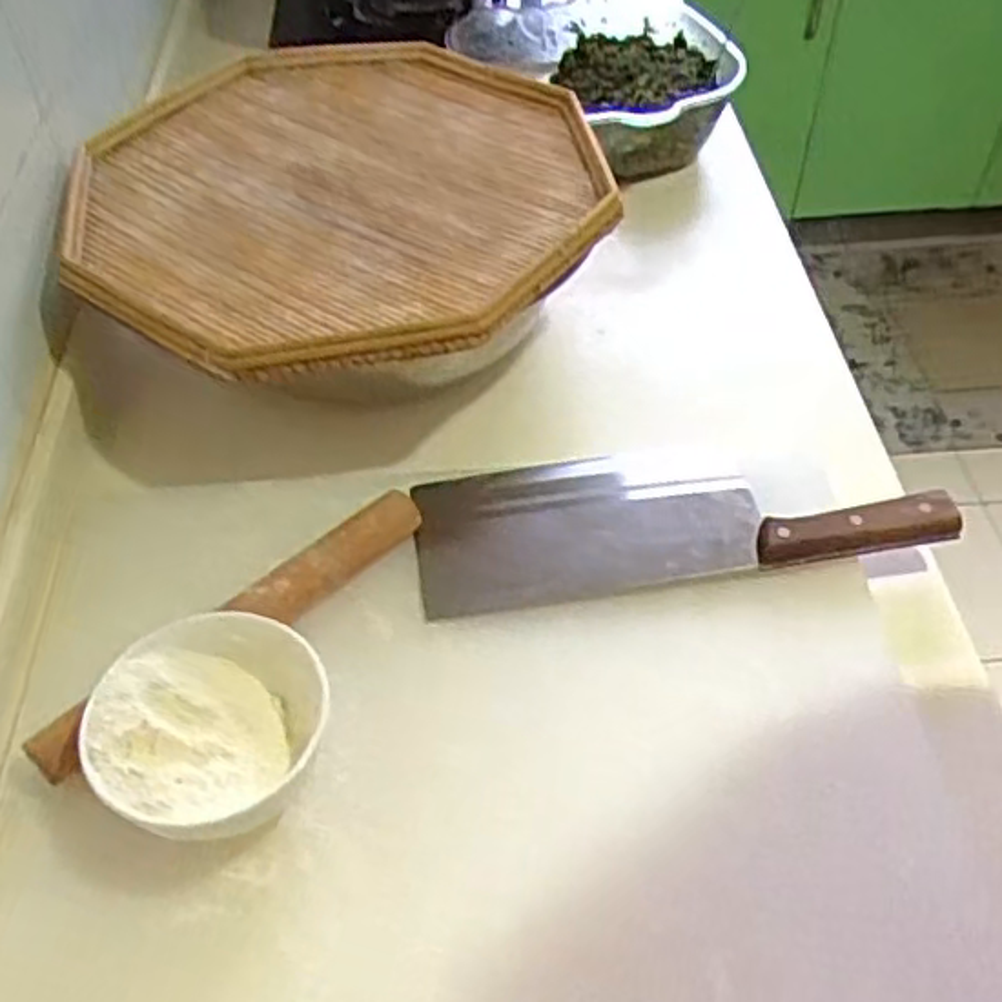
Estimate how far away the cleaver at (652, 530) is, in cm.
61.4
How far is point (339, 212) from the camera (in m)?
0.722
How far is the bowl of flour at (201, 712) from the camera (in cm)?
50.5
